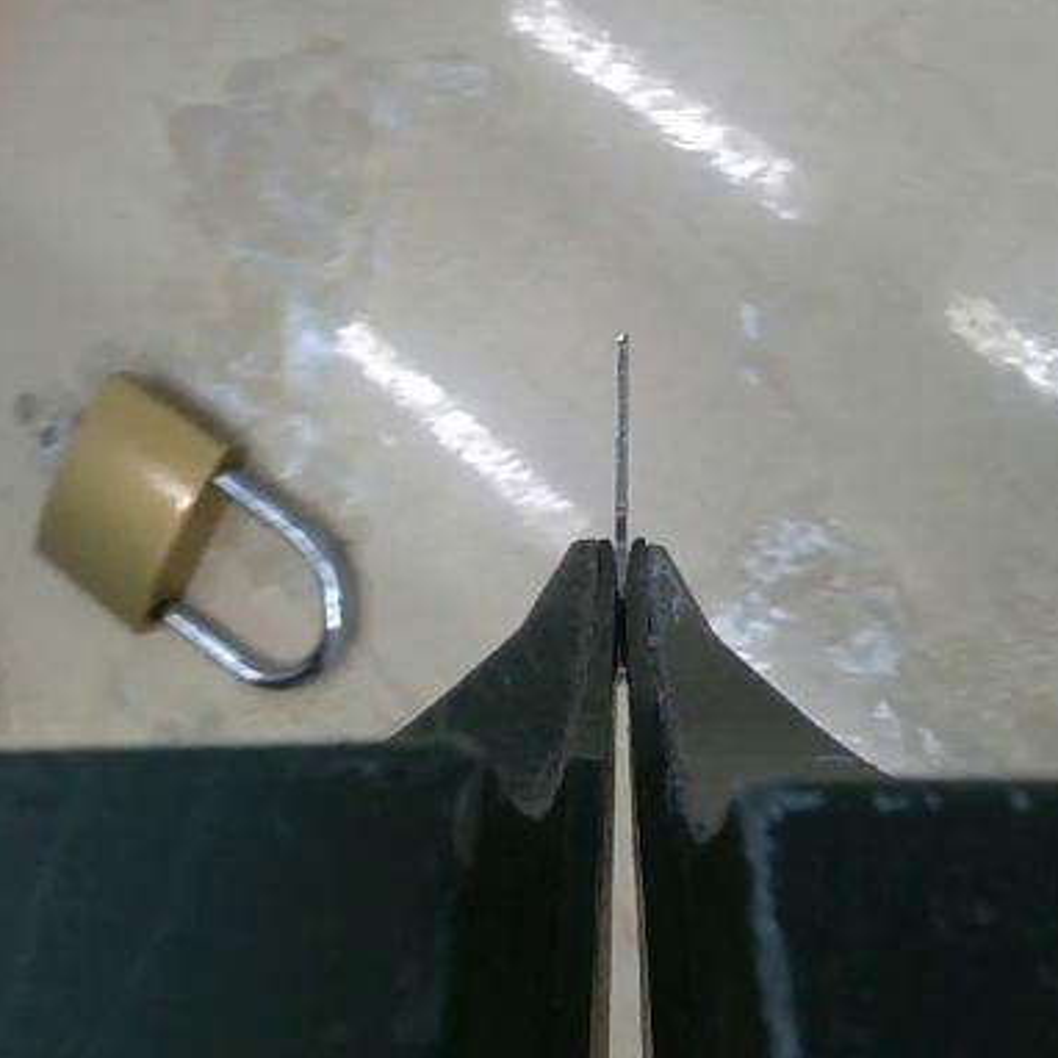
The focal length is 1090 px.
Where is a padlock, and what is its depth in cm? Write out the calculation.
Pixel: (148, 480)
Edge pixels: (144, 629), (250, 477)
Apparent span = sqrt((250 - 144)^2 + (629 - 477)^2) = 185 px
Actual span ≈ 5.9 cm
Depth = focal length * actual span / apparent span = 1090 * 5.9 / 185 = 34.8 cm
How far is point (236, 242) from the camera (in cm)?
33.8
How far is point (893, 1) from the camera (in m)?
0.270
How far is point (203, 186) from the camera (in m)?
0.343
